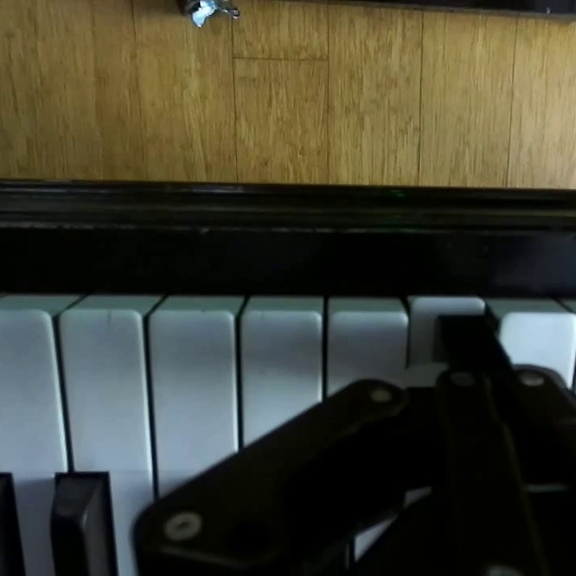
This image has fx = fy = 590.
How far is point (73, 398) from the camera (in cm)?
16.0
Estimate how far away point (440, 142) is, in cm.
86.9
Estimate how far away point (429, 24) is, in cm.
82.8
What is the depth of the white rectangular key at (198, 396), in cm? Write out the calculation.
Physical span ≈ 2.3 cm
Edges: (153, 396), (237, 396)
Span in pixels = 237 - 153 = 84 px
Distance from the camera = focal length × physical span / span in pixels = 590 × 2.3 / 84 = 16.2 cm
